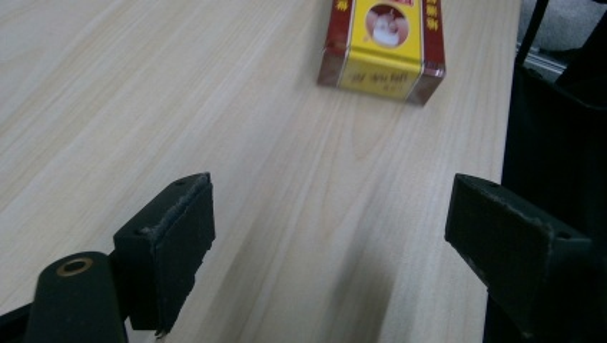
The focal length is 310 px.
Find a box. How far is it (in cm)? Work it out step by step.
Pixel: (384, 50)
Edge pixels: (328, 33), (443, 54)
Span in the image = sqrt((443 - 328)^2 + (54 - 33)^2) = 117 px
Physical span ≈ 5.7 cm
Distance = focal length * physical span / span in the image = 310 * 5.7 / 117 = 15.1 cm
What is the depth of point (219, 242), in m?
0.124
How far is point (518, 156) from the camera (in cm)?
23.9
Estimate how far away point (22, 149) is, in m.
0.132
